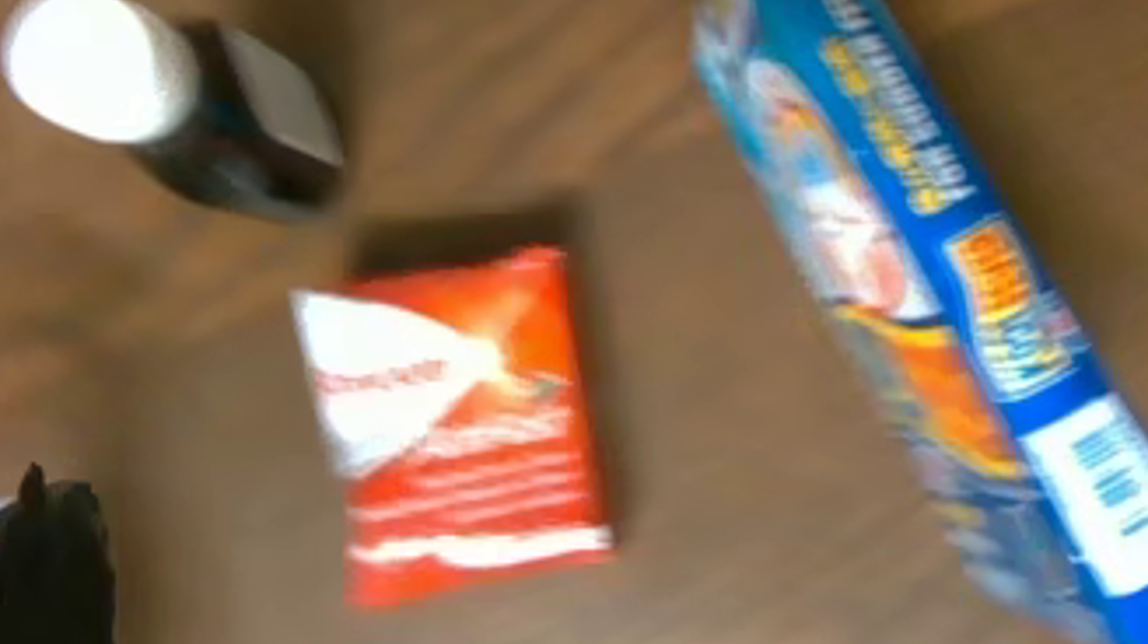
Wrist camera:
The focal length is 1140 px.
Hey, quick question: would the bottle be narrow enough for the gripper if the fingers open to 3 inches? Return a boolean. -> True
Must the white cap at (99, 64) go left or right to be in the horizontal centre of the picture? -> Right
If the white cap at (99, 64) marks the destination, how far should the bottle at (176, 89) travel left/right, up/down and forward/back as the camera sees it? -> Left 0.5 inches / up 0.2 inches / back 0.4 inches
